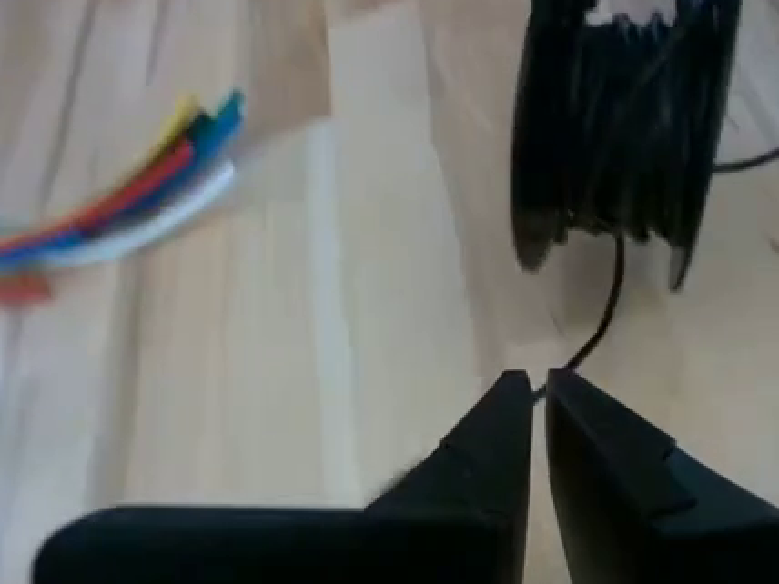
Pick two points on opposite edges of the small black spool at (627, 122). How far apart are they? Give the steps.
Actual size ≈ 4.2 cm
Opposite edges: (515, 112), (720, 131)
Size in pixels = √((720 - 515)² + (131 - 112)²) = 206 px
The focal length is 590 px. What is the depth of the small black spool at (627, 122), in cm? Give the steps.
Depth = focal length × actual size / size in pixels = 590 × 4.2 / 206 = 12.0 cm
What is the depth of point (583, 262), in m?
0.17
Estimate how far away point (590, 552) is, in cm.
7.6
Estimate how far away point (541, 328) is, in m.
0.16
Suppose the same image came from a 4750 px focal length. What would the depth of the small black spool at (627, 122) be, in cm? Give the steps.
Depth = focal length × actual size / size in pixels = 4750 × 4.2 / 206 = 96.8 cm
